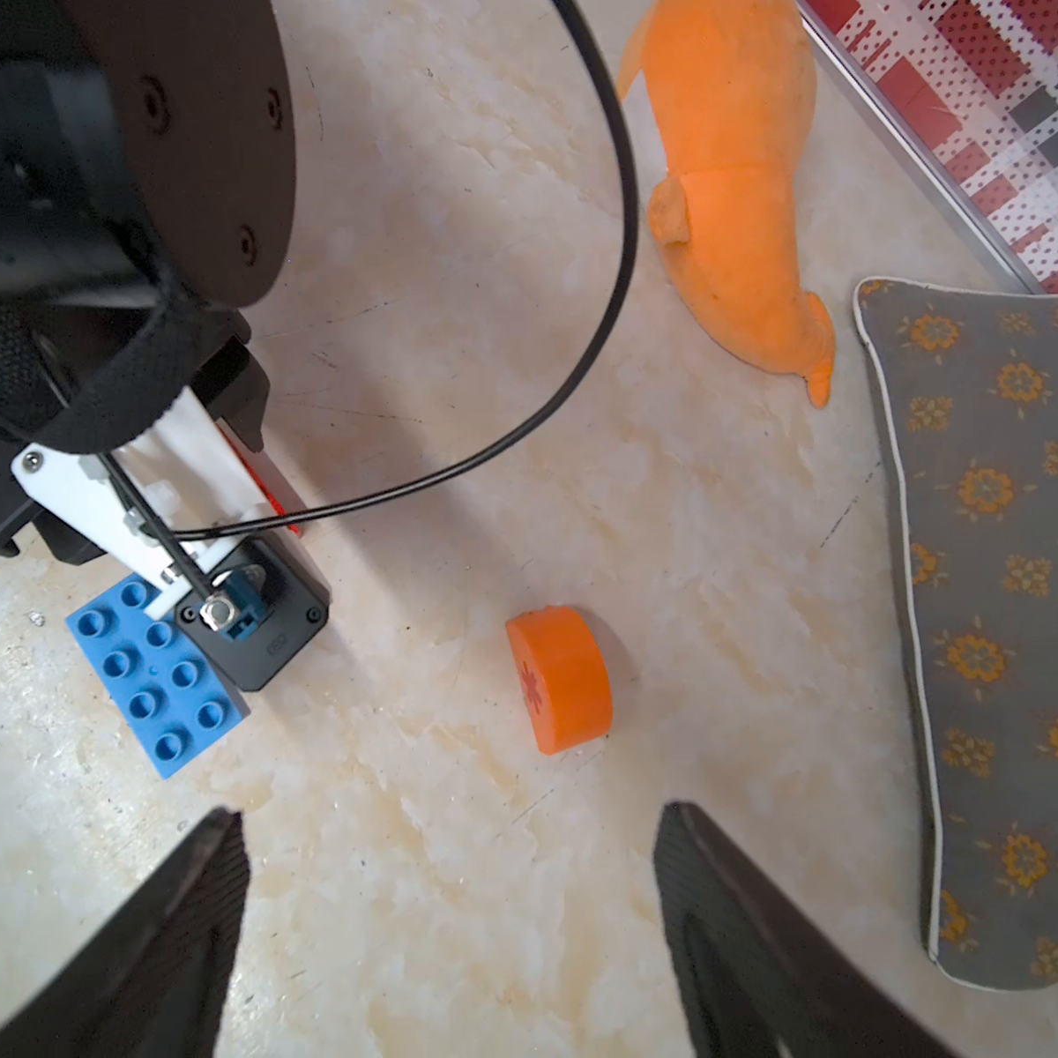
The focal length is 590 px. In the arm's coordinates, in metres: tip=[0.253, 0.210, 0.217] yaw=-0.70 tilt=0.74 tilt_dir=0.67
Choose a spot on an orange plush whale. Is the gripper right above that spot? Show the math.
Orange plush whale: pixel (724, 60)
Spot straight below the gripper: (371, 745)
Error right in the picture ≈ 0.157 m
Error up in the picture ≈ 0.313 m
Picture right, in the arm's axes = (cos(yaw), sin(yaw)) = (cos(-0.70), sin(-0.70)) = (0.765, -0.644)
Picture up, in the arm's axes = (-sin(yaw), cos(yaw)) = (0.644, 0.765)
Move = error right × picture right + error up × picture up = 0.157 × (0.765, -0.644) + 0.313 × (0.644, 0.765) = (0.322, 0.138) m
New position = tip + move = (0.253, 0.210) + (0.322, 0.138) = (0.575, 0.348) m
Length of the move = √(0.322² + 0.138²) = 0.350 m
Lined up (within 0.02 m)? 0.350 ≥ 0.02, so no
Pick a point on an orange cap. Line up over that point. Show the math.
Orange cap: pixel (559, 659)
Spot straight below the gripper: (371, 745)
Error right in the picture ≈ 0.084 m
Error up in the picture ≈ 0.039 m
Picture right, in the arm's axes = (cos(yaw), sin(yaw)) = (cos(-0.70), sin(-0.70)) = (0.765, -0.644)
Picture up, in the arm's axes = (-sin(yaw), cos(yaw)) = (0.644, 0.765)
Move = error right × picture right + error up × picture up = 0.084 × (0.765, -0.644) + 0.039 × (0.644, 0.765) = (0.089, -0.024) m
New position = tip + move = (0.253, 0.210) + (0.089, -0.024) = (0.342, 0.186) m
Length of the move = √(0.089² + (-0.024)²) = 0.092 m
Lined up to begin with (within 0.02 m)? 0.092 ≥ 0.02, so no
